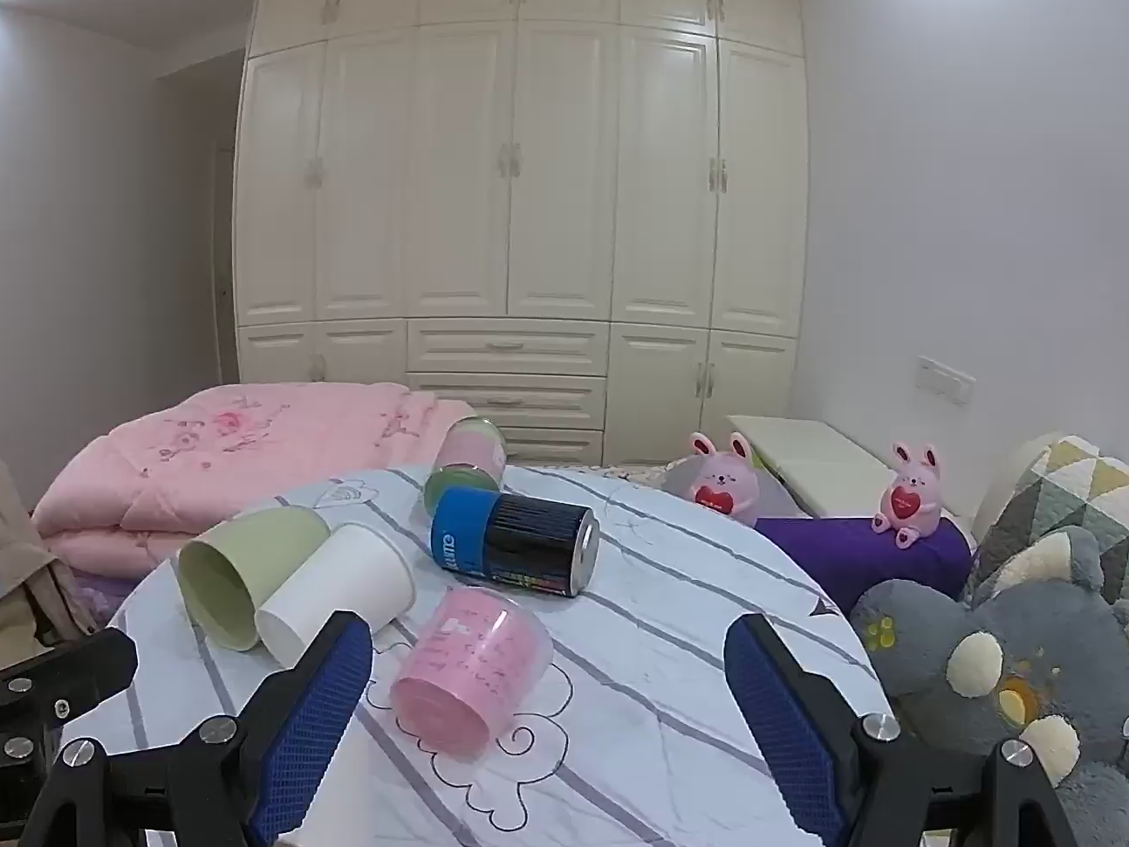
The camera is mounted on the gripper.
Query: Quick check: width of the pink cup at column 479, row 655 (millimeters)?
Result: 59 mm
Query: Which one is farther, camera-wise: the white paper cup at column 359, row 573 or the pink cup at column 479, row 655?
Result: the white paper cup
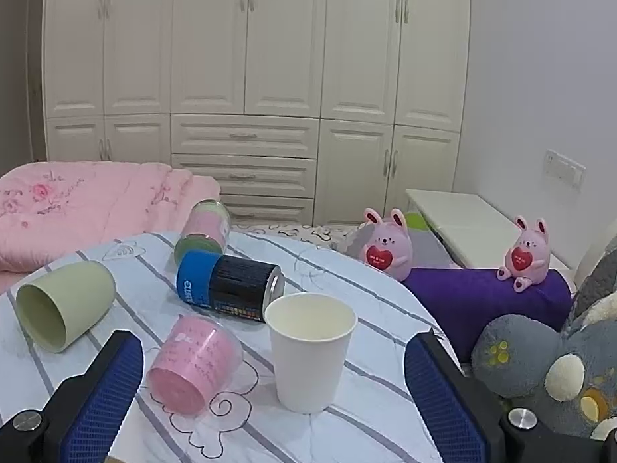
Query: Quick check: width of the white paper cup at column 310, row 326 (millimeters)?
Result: 60 mm
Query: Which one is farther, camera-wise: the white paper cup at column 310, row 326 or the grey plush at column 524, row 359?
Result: the grey plush
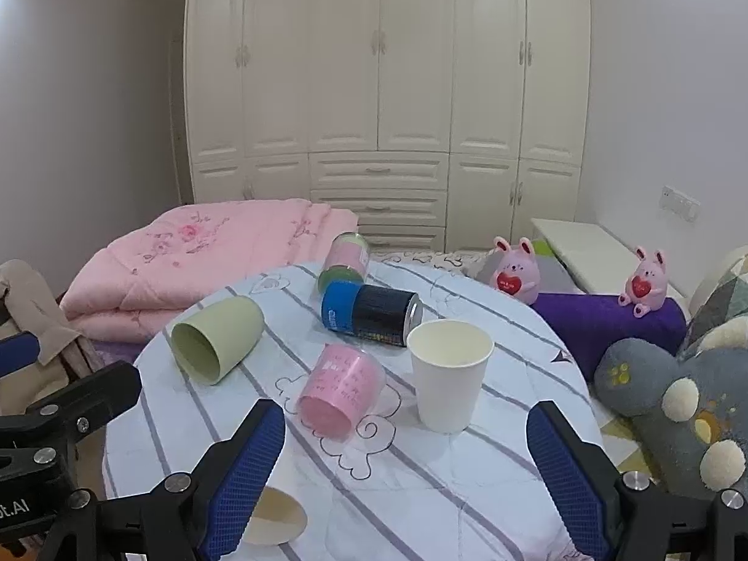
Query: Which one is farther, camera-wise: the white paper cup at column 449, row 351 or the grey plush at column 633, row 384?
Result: the grey plush
